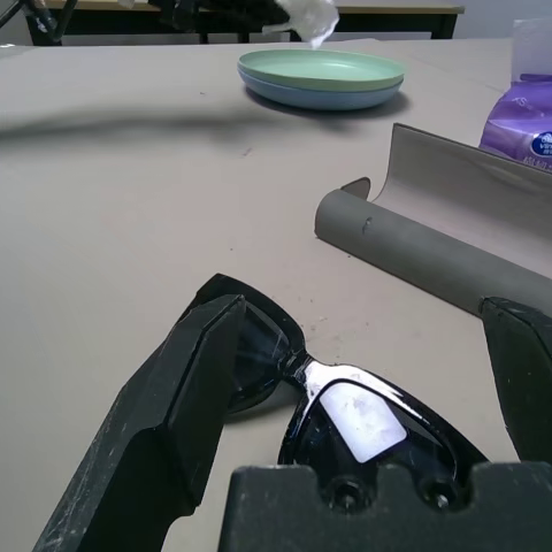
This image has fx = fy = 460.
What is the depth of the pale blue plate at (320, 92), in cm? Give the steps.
Actual span: about 14.9 cm
Opposite edges: (248, 87), (389, 98)
Span in pixels = sqrt((389 - 248)^2 + (98 - 87)^2) = 141 px
Distance = focal length * actual span / span in pixels = 460 * 14.9 / 141 = 48.6 cm
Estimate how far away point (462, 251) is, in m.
0.234
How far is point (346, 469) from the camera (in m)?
0.136
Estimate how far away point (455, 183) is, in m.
0.297
